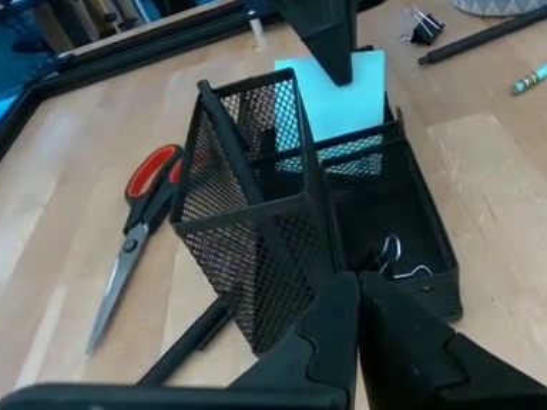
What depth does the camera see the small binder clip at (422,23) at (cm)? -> 41.3 centimeters.
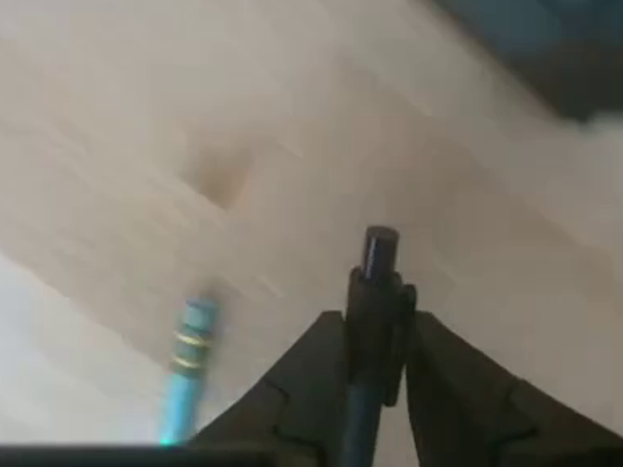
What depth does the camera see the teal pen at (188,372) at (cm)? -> 13.8 centimeters.
